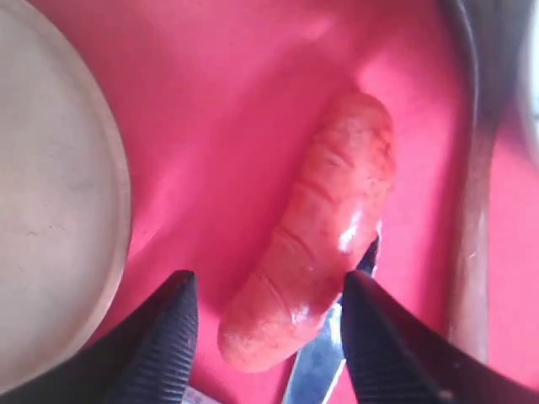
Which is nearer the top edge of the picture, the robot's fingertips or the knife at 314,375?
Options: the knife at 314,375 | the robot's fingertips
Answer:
the robot's fingertips
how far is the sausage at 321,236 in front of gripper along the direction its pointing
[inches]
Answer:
0.2 inches.
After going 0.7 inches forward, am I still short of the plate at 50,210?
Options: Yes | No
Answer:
Yes
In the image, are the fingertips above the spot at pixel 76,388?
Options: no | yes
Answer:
yes
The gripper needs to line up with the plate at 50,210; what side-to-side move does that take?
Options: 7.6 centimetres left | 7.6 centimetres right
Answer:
7.6 centimetres left
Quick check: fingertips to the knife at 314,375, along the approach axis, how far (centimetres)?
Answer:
1.5 centimetres.
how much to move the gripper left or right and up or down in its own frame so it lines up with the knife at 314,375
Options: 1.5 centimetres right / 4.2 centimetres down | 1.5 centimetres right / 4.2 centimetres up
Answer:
1.5 centimetres right / 4.2 centimetres down
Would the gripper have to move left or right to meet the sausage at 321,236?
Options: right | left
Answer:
right
